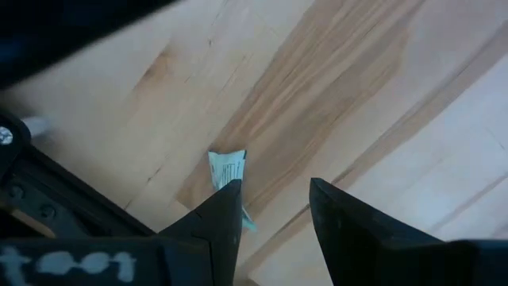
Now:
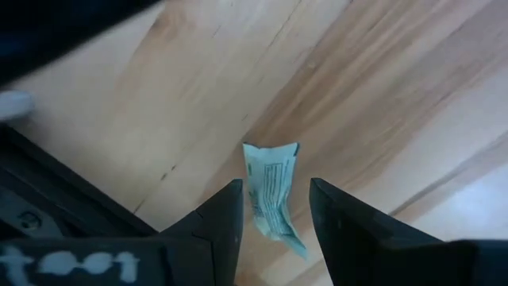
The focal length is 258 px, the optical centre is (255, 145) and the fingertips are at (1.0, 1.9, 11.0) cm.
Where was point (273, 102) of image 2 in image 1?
[228, 123]
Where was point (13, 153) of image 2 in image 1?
[34, 163]
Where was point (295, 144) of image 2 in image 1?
[243, 150]
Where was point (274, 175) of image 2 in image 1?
[229, 172]
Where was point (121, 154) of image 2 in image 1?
[115, 164]
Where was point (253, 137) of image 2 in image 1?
[215, 146]
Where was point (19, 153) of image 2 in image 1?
[38, 163]
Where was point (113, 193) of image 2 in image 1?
[108, 194]
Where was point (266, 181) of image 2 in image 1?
[224, 177]
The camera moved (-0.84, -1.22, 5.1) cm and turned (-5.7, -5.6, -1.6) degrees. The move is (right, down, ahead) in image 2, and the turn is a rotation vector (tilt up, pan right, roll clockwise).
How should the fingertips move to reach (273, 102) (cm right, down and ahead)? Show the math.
Match in image 1: (228, 123)
Lens distortion: small
With the camera's turn undone = (228, 123) rotated by (5.7, 5.6, 1.6) degrees = (254, 97)
Shift in x = 254 − 273 = -19 px
Pixels from centre = 254 − 255 = -1 px
Depth = (focal length × move right − pixels from centre × move ahead) ÷ shift = (258 × (-0.84) − (-1) × 5.1) ÷ (-19) = (-216.72 − (-5.1)) ÷ (-19) = -211.62 ÷ (-19) = 11.1 cm
Right of the camera = (x − centre x) × depth ÷ focal length = (273 − 255) × 11.1 ÷ 258 = 0.8 cm
Down from the camera = (y − centre y) × depth ÷ focal length = (102 − 145) × 11.1 ÷ 258 = -1.9 cm
Offset = (right, down, depth) − fingertips = (0.8, -1.9, 11.1) − (1.0, 1.9, 11.0) = (-0.2, -3.8, 0.1) cm
Would closing now pinch that exact spot? no
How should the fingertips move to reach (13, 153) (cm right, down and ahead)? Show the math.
Match in image 1: (34, 163)
Lens distortion: small
With the camera's turn undone = (34, 163) rotated by (5.7, 5.6, 1.6) degrees = (75, 132)
Shift in x = 75 − 13 = 62 px
Pixels from centre = 75 − 255 = -180 px
Depth = (focal length × move right − pixels from centre × move ahead) ÷ shift = (258 × (-0.84) − (-180) × 5.1) ÷ 62 = (-216.72 − (-918)) ÷ 62 = 701.28 ÷ 62 = 11.3 cm
Right of the camera ≈ -10.8 cm
Down from the camera ≈ 0.4 cm
Offset = (right, down, depth) − fingertips = (-10.8, 0.4, 11.3) − (1.0, 1.9, 11.0) = (-11.8, -1.5, 0.3) cm
Would closing now pinch that exact spot? no
